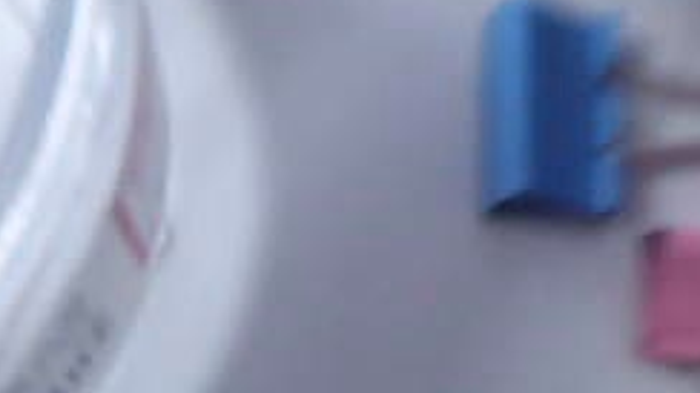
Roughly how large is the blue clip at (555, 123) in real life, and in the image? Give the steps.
Actual size ≈ 2.6 cm
Opposite edges: (555, 4), (555, 213)
Size in the image = 213 − 4 = 209 px
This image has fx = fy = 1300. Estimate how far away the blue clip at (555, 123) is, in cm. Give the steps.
Depth = focal length × actual size / size in the image = 1300 × 2.6 / 209 = 16.2 cm
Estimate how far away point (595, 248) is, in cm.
16.0
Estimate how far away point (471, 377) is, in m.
0.156
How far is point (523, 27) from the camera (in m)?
0.157
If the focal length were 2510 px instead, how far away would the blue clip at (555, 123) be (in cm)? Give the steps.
Depth = focal length × actual size / size in the image = 2510 × 2.6 / 209 = 31.2 cm
